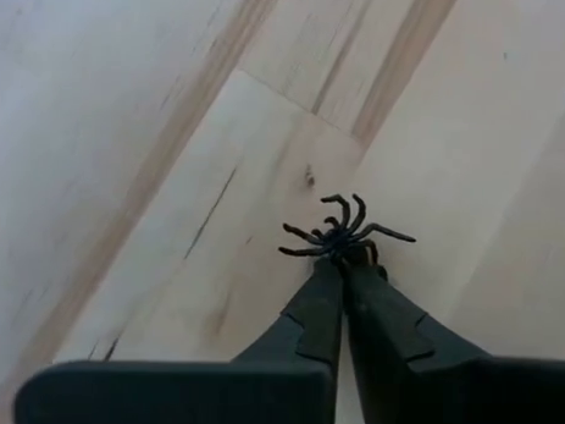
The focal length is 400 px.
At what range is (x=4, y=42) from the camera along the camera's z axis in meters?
0.09

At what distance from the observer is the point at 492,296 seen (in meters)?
0.09

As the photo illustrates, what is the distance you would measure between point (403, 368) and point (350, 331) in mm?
31

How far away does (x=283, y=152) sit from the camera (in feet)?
0.30

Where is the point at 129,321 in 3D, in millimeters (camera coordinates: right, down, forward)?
(-35, 25, 92)

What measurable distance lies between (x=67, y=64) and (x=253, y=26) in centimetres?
4.2

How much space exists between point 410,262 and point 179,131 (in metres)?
0.06

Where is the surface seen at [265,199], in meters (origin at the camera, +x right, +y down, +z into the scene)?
(-0.004, -0.003, 0.091)

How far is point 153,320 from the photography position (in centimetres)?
9.2

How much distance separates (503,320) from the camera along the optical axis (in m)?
0.09

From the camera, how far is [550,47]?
0.292 ft

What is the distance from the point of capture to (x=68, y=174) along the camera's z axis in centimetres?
9.1

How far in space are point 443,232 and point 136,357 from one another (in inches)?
3.03

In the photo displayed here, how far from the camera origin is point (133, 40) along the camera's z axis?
90 millimetres

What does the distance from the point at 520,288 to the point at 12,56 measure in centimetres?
12.7

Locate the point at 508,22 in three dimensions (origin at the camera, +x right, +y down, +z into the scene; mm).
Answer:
(53, -44, 89)

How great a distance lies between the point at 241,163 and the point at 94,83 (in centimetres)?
3.7

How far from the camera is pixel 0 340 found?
9.2 cm
